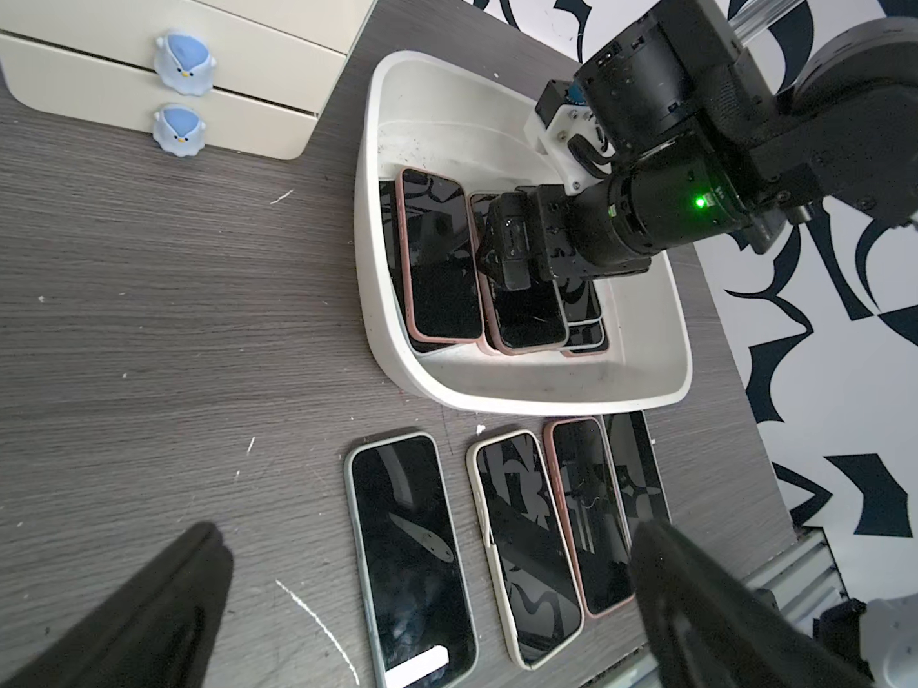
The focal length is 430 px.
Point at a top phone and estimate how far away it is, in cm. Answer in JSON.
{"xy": [438, 256], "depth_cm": 37.4}
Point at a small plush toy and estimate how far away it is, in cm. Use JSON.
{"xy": [184, 63], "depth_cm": 23.3}
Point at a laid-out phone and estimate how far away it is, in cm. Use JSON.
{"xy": [417, 605], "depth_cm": 28.8}
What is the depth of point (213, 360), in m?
0.28
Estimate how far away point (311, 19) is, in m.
0.24
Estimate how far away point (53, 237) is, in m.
0.25
